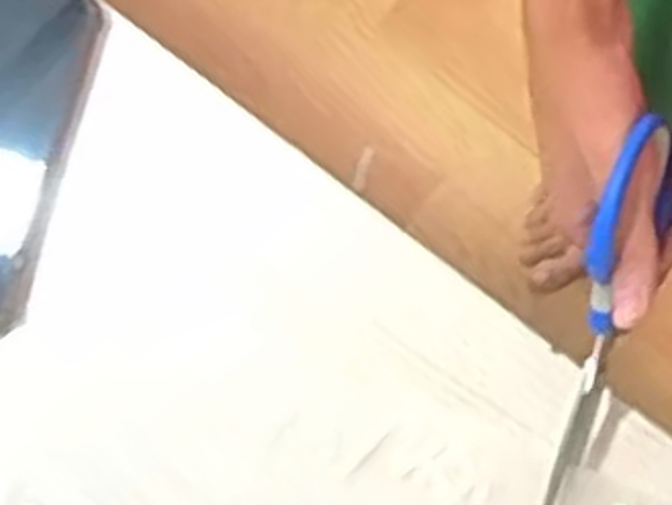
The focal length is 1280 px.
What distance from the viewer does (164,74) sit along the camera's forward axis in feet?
2.046

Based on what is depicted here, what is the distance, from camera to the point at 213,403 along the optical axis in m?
0.596

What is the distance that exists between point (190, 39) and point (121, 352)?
87.2 centimetres

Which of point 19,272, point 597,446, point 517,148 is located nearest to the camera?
point 597,446

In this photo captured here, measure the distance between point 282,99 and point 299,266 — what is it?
33.37 inches

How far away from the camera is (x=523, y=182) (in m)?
1.381

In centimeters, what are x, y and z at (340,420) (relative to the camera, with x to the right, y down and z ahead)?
(0.3, 7.4, 58.5)

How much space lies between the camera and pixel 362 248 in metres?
0.599

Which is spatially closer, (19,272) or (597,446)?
(597,446)

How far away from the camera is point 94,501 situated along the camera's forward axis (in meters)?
0.593

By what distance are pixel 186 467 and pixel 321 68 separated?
0.896m

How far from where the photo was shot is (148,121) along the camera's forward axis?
625 millimetres

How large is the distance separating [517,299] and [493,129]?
0.196 m

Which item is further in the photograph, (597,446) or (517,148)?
(517,148)

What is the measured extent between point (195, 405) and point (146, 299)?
0.054 meters

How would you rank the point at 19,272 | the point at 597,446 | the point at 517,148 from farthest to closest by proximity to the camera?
the point at 517,148 > the point at 19,272 > the point at 597,446

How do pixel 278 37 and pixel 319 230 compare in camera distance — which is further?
pixel 278 37

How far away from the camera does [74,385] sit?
60.5 centimetres

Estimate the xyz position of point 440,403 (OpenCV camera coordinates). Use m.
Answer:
(0.047, 0.067, 0.577)

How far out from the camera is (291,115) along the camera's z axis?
1.428 metres

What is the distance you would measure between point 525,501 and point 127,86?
10.57 inches

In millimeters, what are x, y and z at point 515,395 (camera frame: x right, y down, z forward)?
(80, 63, 569)

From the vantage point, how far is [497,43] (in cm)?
142.5
